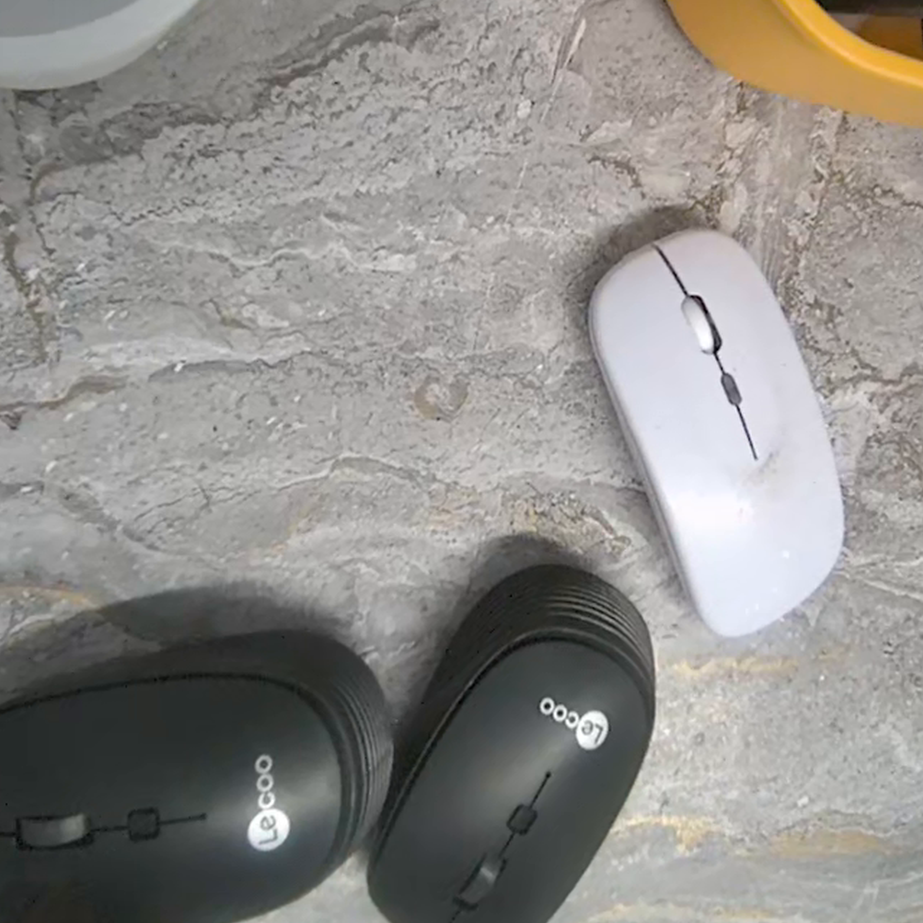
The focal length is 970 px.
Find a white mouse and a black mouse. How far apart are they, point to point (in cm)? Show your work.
White mouse: at (694, 343), depth: about 26.3 cm
Black mouse: at (531, 729), depth: about 24.0 cm
Gap across the image: about 10.1 cm
Depth gap = 26.3 - 24.0 = 2.3 cm
Straight-line distance = sqrt(gap across the image^2 + depth gap^2) = sqrt(10.1^2 + 2.3^2) = 10.4 cm
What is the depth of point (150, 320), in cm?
23.6
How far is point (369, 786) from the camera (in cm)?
23.2
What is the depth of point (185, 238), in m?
0.238
